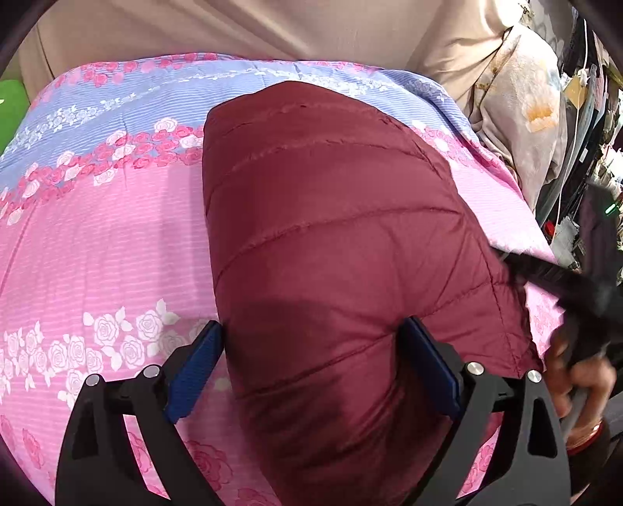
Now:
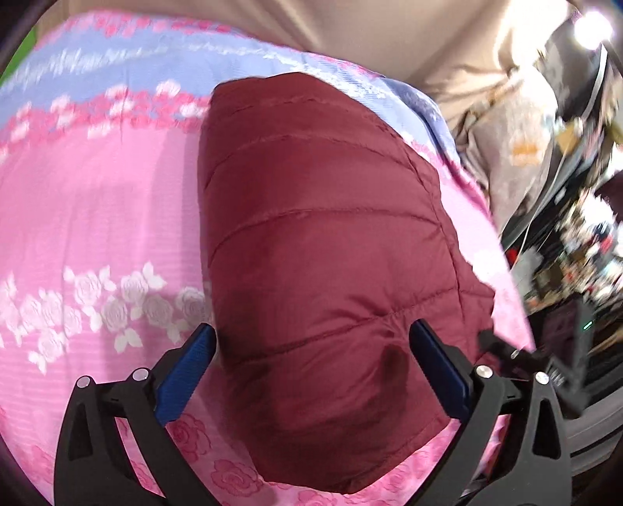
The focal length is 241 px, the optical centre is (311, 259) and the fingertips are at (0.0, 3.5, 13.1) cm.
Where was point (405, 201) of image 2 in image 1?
[420, 194]
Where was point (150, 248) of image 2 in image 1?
[162, 285]
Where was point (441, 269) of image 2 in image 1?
[469, 263]
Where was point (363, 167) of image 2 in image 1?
[368, 166]
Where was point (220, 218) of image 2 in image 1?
[221, 245]
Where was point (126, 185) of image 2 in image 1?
[134, 227]
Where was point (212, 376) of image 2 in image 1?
[230, 407]
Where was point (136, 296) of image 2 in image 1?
[151, 333]
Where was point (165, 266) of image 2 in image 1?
[178, 301]
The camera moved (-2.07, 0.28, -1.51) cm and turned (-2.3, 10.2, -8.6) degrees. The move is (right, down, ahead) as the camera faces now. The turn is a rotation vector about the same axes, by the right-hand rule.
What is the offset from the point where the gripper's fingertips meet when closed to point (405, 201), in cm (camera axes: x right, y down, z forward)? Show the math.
Same point in image 1: (420, 194)
Lens distortion: large, but it mostly cancels out here
With the camera's turn undone = (420, 194) rotated by (2.3, -10.2, 8.6) degrees = (381, 201)
Disparity in x = 381 - 405 = -24 px
Pixels from centre = 381 - 311 = 70 px
Depth = (focal length * move right - pixels from centre * move ahead) / disparity = (241 * (-2.07) - 70 * (-1.51)) / (-24) = (-498.87 - (-105.7)) / (-24) = -393.17 / (-24) = 16.4 cm
Right of the camera ≈ 6.9 cm
Down from the camera ≈ -4.3 cm
From the fingertips = (right, down, depth) - fingertips = (6.9, -4.3, 16.4) - (0.0, 3.5, 13.1) = (6.9, -7.8, 3.3) cm
Between the fingers? no
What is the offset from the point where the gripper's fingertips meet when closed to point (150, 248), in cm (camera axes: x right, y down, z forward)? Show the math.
Same point in image 1: (162, 285)
Lens distortion: large, but it mostly cancels out here
With the camera's turn undone = (162, 285) rotated by (2.3, -10.2, 8.6) degrees = (93, 249)
Disparity in x = 93 - 150 = -57 px
Pixels from centre = 93 - 311 = -218 px
Depth = (focal length * move right - pixels from centre * move ahead) / disparity = (241 * (-2.07) - (-218) * (-1.51)) / (-57) = (-498.87 - 329.18) / (-57) = -828.05 / (-57) = 14.5 cm
Right of the camera ≈ -11.6 cm
Down from the camera ≈ -0.8 cm
From the fingertips = (right, down, depth) - fingertips = (-11.6, -0.8, 14.5) - (0.0, 3.5, 13.1) = (-11.6, -4.3, 1.4) cm
Between the fingers? no
